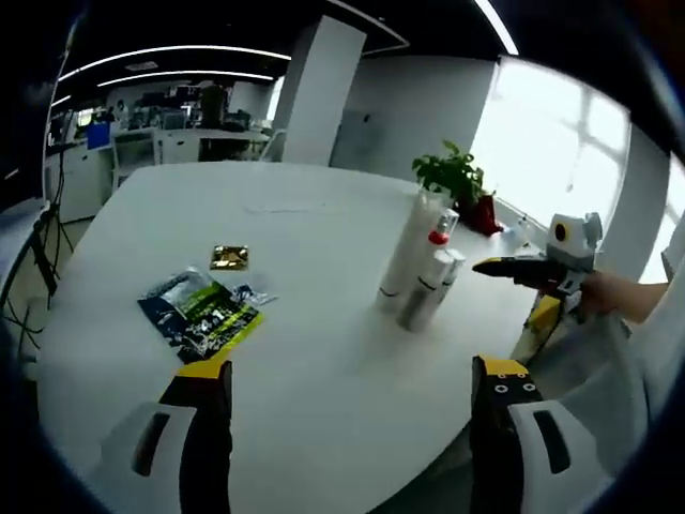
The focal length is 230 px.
- the potted plant near x=454, y=175 range from camera: 35.2 inches
- pixel x=378, y=362 range from camera: 10.2 inches
- the small gold packet near x=229, y=256 range from camera: 13.8 inches
- pixel x=393, y=168 range from camera: 116.1 inches
- pixel x=242, y=259 range from camera: 13.9 inches
- pixel x=466, y=207 range from camera: 38.9 inches
- pixel x=356, y=410 z distance from camera: 7.7 inches
- the potted plant near x=454, y=175–pixel x=242, y=259 distance: 36.6 inches
